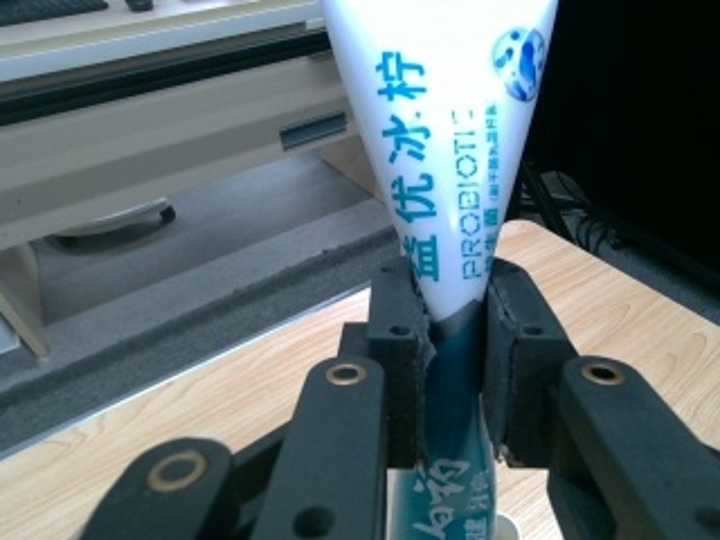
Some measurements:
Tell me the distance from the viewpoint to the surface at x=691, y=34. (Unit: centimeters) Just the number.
103.7
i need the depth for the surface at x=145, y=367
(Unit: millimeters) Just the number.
1292
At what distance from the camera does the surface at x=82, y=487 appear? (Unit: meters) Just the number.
0.372
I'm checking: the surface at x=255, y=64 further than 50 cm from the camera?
Yes.
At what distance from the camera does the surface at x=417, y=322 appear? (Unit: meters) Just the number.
0.081
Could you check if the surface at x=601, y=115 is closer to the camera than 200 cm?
Yes.
